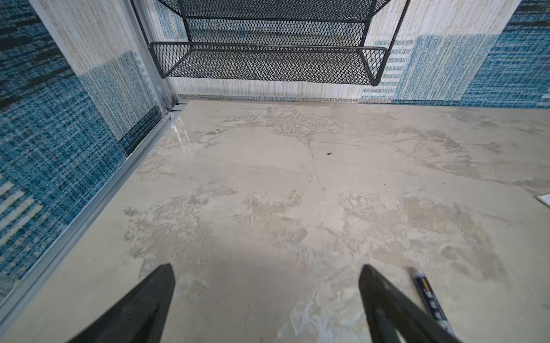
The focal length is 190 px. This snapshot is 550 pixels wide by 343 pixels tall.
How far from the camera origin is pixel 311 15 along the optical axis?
32.5cm

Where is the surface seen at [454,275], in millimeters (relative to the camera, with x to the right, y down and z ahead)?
(170, 92, 171)

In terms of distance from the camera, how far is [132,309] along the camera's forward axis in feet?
0.231

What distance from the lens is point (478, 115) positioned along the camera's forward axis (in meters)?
0.341

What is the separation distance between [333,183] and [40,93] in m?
0.382

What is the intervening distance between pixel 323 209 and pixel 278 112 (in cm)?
21.4

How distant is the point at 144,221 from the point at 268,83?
1.114 ft

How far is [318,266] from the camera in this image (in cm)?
18.1

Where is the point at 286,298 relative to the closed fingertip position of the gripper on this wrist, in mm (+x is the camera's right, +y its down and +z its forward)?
(20, 56, 71)

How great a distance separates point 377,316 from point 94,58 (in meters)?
0.441

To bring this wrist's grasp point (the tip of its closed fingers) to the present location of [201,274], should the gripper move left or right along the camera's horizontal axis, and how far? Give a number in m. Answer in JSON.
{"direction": "left", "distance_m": 0.058}

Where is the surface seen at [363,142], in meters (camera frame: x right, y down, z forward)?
(0.157, -0.034, 0.303)

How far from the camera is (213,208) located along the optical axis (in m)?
0.230

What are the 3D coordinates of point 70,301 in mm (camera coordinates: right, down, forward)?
(-170, 113, 169)

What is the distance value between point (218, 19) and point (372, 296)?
409 millimetres

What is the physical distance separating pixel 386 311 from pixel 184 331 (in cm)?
15.2

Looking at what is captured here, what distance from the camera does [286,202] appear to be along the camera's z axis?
233 mm

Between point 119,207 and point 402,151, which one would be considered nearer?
point 119,207

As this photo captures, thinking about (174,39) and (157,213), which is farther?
(174,39)

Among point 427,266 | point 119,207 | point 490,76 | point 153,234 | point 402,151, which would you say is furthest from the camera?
point 490,76

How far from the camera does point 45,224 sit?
249mm

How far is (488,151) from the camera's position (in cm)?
27.7

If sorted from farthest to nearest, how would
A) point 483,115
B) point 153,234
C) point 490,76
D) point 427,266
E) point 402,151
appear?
point 490,76 > point 483,115 > point 402,151 > point 153,234 > point 427,266

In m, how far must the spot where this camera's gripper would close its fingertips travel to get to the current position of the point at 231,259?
0.107

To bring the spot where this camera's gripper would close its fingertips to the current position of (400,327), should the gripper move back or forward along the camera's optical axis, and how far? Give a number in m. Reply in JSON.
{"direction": "back", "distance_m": 0.025}

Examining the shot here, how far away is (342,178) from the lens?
0.254 m

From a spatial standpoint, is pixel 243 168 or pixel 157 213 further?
pixel 243 168
